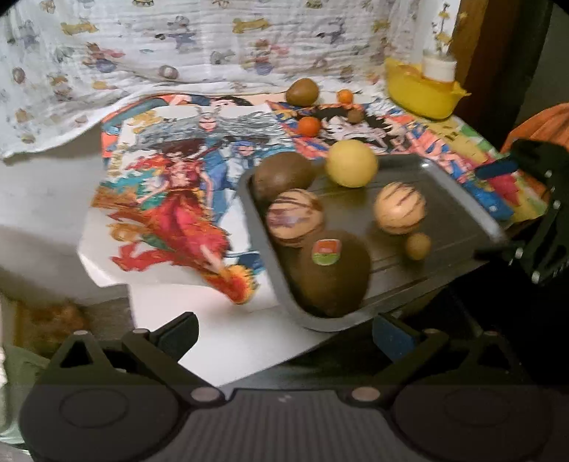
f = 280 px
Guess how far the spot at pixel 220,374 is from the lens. 16.8 cm
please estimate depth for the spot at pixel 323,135 40.8 cm
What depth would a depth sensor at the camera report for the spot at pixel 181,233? 24.3 cm
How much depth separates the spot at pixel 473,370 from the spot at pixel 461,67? 44.5 cm
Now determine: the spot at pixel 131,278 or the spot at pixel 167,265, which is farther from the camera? the spot at pixel 167,265
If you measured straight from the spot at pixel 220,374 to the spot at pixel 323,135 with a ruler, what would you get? 36.2 cm
